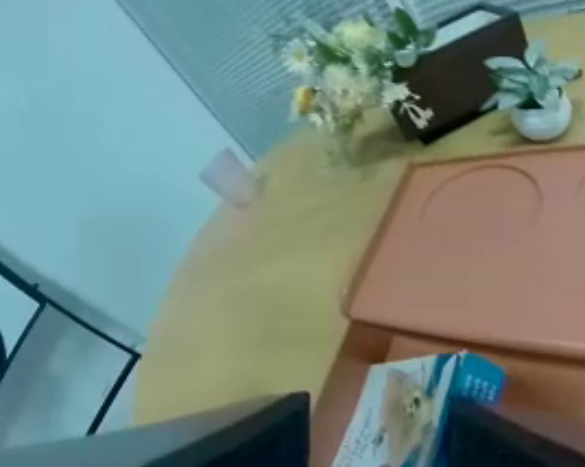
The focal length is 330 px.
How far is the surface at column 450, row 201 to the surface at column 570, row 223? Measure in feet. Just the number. 0.3
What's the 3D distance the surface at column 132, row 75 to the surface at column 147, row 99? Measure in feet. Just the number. 0.4
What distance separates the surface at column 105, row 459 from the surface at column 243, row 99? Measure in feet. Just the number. 5.0
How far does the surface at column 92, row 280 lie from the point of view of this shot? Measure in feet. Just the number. 5.2
